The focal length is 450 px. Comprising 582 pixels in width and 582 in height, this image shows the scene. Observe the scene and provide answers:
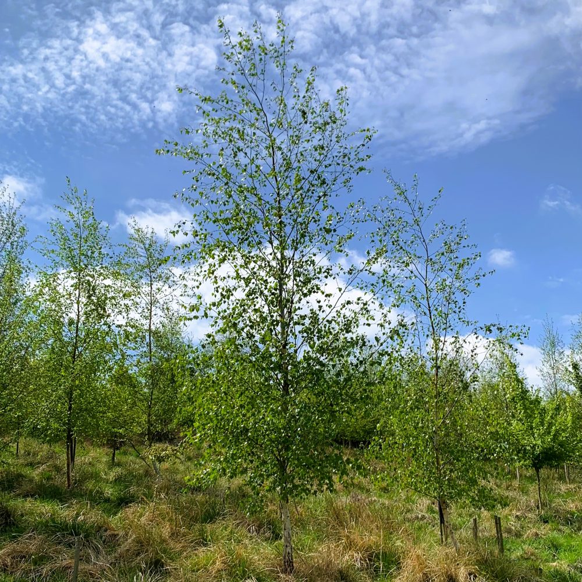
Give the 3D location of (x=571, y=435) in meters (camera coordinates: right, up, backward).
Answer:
(10.18, -5.25, -16.28)

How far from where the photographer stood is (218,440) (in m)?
6.71

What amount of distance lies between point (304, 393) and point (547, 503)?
12.0m

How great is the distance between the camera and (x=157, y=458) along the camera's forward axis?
1223 cm

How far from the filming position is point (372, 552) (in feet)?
27.1

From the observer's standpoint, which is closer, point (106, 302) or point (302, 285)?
point (302, 285)

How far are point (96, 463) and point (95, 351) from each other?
6.26 metres

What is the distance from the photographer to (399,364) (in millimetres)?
9070

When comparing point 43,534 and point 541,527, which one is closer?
point 43,534

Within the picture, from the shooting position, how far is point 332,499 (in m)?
11.0

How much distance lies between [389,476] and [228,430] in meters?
3.75

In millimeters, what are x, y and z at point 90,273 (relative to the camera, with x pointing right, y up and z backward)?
(-6422, 550, -14352)

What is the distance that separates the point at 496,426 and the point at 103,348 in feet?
36.2

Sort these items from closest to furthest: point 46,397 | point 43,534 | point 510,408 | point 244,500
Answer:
point 244,500, point 43,534, point 46,397, point 510,408

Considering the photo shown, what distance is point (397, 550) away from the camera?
8375 mm

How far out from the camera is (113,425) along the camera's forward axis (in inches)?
583

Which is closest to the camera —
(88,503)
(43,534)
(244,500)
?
(244,500)

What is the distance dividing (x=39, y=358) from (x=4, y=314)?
7.87ft

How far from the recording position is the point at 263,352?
702cm

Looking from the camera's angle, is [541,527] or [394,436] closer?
[394,436]

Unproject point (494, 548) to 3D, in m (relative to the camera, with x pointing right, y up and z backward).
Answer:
(3.89, -4.93, -8.57)

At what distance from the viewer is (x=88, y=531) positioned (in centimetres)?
873

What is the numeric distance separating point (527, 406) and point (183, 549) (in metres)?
12.4
